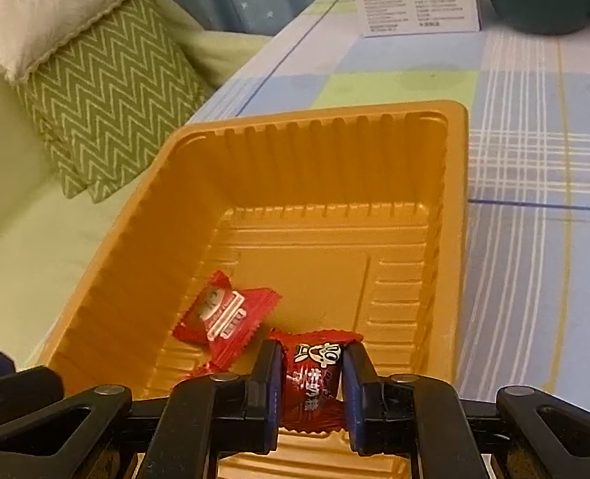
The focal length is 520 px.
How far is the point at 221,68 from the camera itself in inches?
47.38

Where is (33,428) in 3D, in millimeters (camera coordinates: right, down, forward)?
(-44, 32, 76)

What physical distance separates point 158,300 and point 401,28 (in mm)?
396

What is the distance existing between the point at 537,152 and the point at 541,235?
0.083 metres

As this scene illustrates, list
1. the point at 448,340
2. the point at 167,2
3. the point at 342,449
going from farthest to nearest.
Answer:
the point at 167,2, the point at 342,449, the point at 448,340

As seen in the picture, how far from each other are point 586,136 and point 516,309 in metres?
0.169

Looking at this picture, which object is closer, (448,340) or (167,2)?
(448,340)

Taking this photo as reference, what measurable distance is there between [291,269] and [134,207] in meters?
0.111

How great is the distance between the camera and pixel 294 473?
0.806ft

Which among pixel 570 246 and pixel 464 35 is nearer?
pixel 570 246

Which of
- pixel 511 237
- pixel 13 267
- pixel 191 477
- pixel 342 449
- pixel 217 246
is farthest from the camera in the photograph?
pixel 13 267

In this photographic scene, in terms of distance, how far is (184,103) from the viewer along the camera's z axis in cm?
117.6

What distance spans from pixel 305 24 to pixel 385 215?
0.393 m

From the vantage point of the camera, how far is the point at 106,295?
0.300 meters

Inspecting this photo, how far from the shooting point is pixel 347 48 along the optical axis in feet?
1.803

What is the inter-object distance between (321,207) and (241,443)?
293mm

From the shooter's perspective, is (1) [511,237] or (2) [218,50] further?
(2) [218,50]

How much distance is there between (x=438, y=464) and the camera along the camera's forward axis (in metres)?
0.068

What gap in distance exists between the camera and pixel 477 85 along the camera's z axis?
0.431 m

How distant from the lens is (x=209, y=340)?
0.927 feet

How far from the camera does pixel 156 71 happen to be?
3.715ft

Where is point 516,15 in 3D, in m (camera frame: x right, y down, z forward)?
(0.225, -0.229, 0.469)

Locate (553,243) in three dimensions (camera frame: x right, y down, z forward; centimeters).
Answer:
(15.8, 0.3, 29.5)
